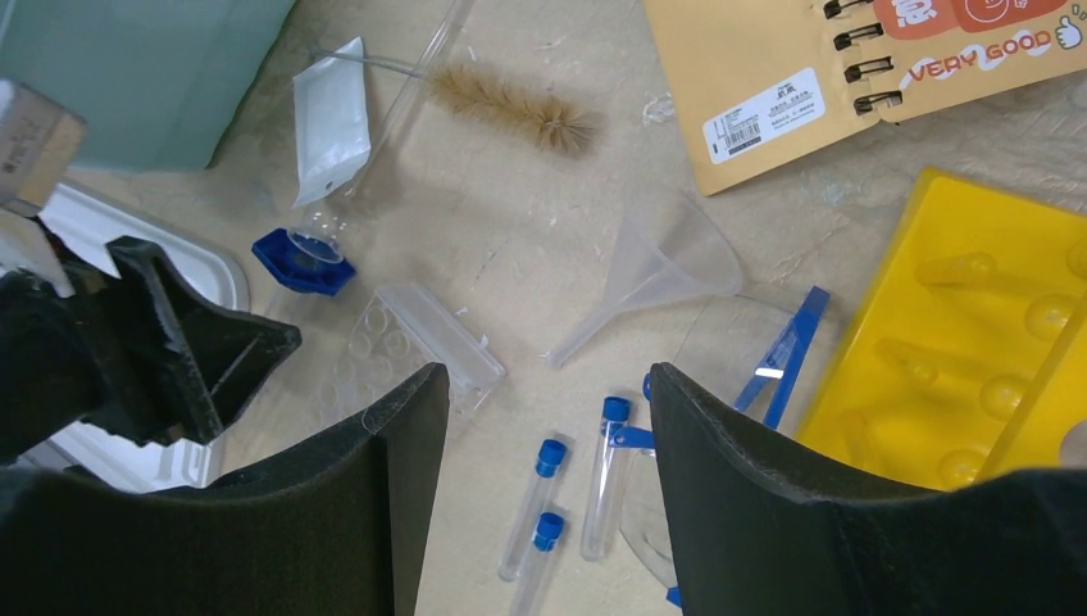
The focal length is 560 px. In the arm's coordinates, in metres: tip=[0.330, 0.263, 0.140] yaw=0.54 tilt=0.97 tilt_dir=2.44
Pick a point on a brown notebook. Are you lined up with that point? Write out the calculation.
Brown notebook: pixel (790, 71)
Spot straight below the gripper: (663, 348)
Offset right in the picture ≈ 0.057 m
Offset up in the picture ≈ 0.111 m
Picture right, in the arm's axes = (cos(yaw), sin(yaw)) = (cos(0.54), sin(0.54)) = (0.858, 0.514)
Picture up, in the arm's axes = (-sin(yaw), cos(yaw)) = (-0.514, 0.858)
Move = offset right × picture right + offset up × picture up = 0.057 × (0.858, 0.514) + 0.111 × (-0.514, 0.858) = (-0.008, 0.125) m
Goal = tip + move = (0.330, 0.263) + (-0.008, 0.125) = (0.322, 0.388) m
Distance to move = √((-0.008)² + 0.125²) = 0.125 m
Lined up (within 0.02 m)? 0.125 ≥ 0.02, so no
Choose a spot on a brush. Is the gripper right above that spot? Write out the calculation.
Brush: pixel (473, 93)
Spot straight below the gripper: (663, 348)
Offset right in the picture ≈ -0.102 m
Offset up in the picture ≈ 0.136 m
Picture right, in the arm's axes = (cos(yaw), sin(yaw)) = (cos(0.54), sin(0.54)) = (0.858, 0.514)
Picture up, in the arm's axes = (-sin(yaw), cos(yaw)) = (-0.514, 0.858)
Move = offset right × picture right + offset up × picture up = -0.102 × (0.858, 0.514) + 0.136 × (-0.514, 0.858) = (-0.157, 0.064) m
Goal = tip + move = (0.330, 0.263) + (-0.157, 0.064) = (0.173, 0.327) m
Distance to move = √((-0.157)² + 0.064²) = 0.170 m
Lined up (within 0.02 m)? 0.170 ≥ 0.02, so no
